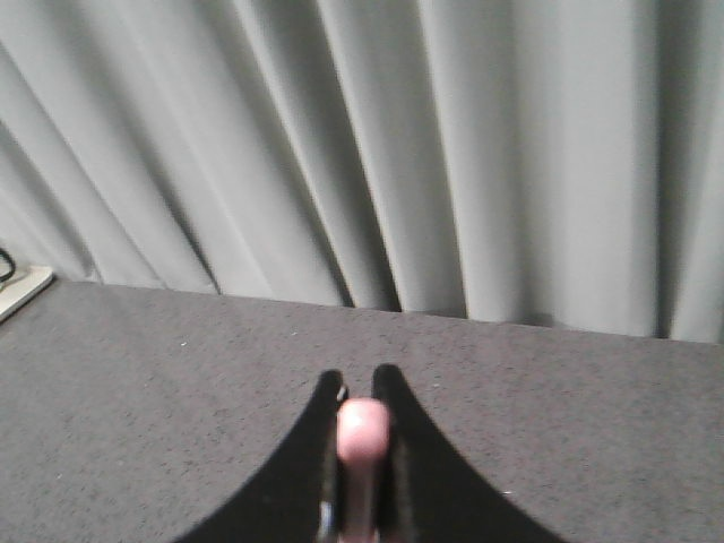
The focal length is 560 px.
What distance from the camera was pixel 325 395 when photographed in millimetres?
99

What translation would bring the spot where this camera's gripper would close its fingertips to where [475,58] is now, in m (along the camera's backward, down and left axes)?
(-0.335, -0.193, -0.092)

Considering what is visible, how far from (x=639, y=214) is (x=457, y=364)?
0.739 feet

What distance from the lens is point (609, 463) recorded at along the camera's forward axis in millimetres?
454

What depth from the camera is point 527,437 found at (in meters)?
0.49

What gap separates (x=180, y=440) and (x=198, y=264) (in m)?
0.27

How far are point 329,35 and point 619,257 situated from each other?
0.33 meters

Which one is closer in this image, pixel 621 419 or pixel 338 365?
pixel 621 419

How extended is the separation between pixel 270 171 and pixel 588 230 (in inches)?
13.05

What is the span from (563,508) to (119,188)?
0.61m

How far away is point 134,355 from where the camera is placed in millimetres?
723

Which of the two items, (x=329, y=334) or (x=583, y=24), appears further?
(x=329, y=334)

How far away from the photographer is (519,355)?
0.57 m

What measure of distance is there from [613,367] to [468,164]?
236 mm

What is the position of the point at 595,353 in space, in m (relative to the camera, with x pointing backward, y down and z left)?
(-0.550, 0.093, -0.233)

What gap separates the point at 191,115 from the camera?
1.913 ft

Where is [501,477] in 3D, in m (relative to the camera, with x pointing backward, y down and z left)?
(-0.466, 0.183, -0.119)

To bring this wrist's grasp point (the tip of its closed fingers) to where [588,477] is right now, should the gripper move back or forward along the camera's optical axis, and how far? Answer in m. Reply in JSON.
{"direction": "forward", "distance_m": 0.332}

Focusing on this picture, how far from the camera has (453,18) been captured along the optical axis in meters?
0.43

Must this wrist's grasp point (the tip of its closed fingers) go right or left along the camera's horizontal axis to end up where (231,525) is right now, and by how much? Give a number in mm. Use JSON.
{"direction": "left", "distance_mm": 17}

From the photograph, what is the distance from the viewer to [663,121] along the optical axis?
457 mm

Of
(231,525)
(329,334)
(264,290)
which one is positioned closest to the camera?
(231,525)

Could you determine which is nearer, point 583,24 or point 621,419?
point 583,24

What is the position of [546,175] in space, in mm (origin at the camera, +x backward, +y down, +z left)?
(-512, -75, -173)

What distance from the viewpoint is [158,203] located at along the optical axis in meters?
0.72

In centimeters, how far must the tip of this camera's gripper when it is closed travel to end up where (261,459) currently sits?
46.3

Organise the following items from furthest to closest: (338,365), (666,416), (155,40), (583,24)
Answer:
(338,365)
(155,40)
(666,416)
(583,24)
